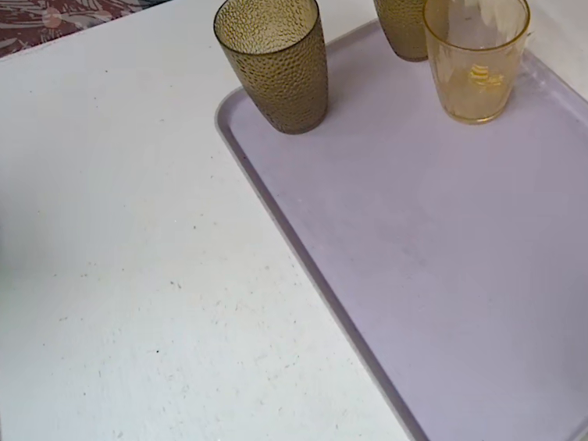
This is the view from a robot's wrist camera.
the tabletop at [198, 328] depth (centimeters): 41
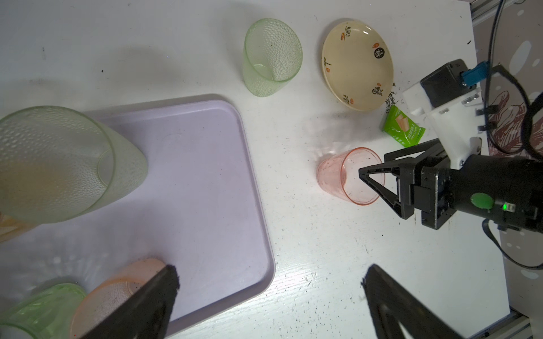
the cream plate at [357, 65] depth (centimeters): 35
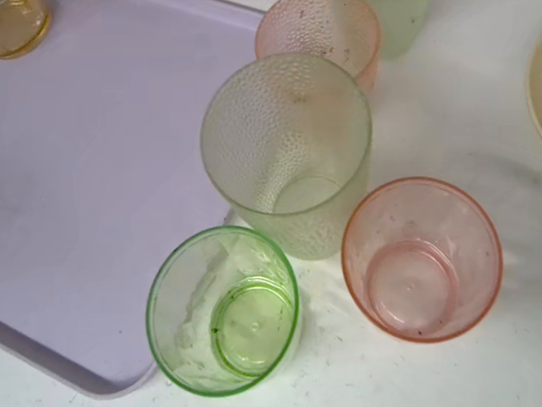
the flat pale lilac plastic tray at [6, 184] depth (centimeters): 38
